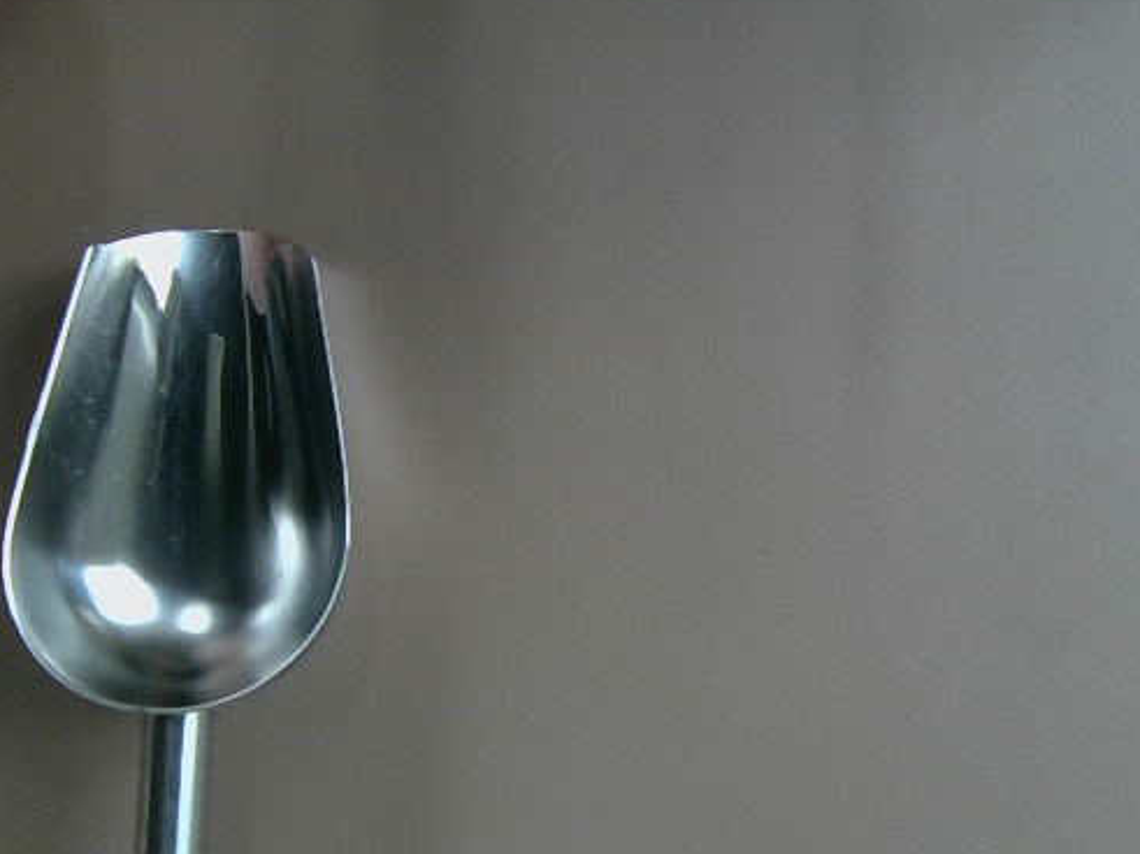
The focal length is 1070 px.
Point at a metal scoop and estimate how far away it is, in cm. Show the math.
Pixel: (177, 507)
Opposite edges: (3, 592), (285, 670)
Apparent size = √((285 - 3)² + (670 - 592)²) = 293 px
Actual size ≈ 8.3 cm
Depth = focal length × actual size / apparent size = 1070 × 8.3 / 293 = 30.3 cm
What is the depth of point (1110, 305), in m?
0.346
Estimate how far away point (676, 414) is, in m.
0.345
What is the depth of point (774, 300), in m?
0.344
